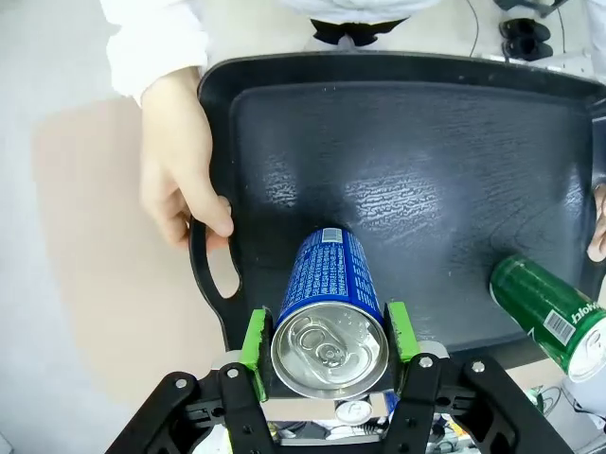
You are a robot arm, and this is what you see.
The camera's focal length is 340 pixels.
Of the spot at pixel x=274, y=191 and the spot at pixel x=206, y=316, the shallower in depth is the spot at pixel x=274, y=191.
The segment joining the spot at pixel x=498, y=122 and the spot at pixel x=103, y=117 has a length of fifty-one centimetres.
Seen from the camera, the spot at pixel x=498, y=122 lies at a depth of twenty-six centimetres.
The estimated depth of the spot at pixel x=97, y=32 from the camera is ninety-two centimetres.
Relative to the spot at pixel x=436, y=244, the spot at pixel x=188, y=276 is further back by twenty-one centimetres.
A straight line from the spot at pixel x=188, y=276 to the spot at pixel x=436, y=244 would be thirty-seven centimetres long.
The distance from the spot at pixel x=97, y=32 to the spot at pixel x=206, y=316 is one hundred ten centimetres.
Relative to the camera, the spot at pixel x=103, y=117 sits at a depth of forty-four centimetres.
